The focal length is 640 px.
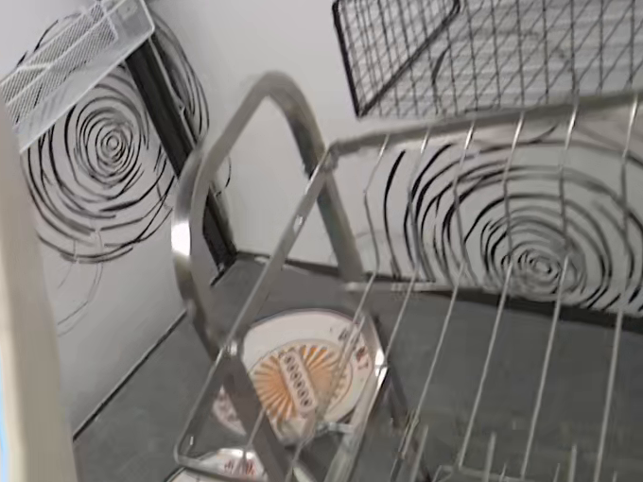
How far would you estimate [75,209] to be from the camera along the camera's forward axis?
828 millimetres

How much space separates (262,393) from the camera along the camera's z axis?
76.7cm

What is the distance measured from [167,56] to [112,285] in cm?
31.4

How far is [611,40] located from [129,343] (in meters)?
0.627

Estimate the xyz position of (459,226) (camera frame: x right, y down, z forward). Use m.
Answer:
(0.136, -0.010, 0.829)

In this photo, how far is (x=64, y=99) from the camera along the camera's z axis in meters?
0.679

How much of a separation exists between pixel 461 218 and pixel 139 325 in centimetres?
43.9

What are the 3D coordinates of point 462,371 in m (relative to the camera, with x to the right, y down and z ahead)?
(0.130, 0.129, 0.737)

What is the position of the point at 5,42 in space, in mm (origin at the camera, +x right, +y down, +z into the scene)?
(-371, -233, 720)

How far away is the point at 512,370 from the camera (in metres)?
0.726

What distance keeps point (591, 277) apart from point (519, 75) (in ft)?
0.731

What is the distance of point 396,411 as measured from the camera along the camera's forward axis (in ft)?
1.912

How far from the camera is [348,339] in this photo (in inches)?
29.95

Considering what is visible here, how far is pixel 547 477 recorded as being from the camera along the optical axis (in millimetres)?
627

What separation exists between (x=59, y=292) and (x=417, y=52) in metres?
0.511

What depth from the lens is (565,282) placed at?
0.800 m

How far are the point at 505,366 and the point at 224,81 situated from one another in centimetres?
46.2

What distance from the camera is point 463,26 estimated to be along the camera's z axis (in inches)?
25.41
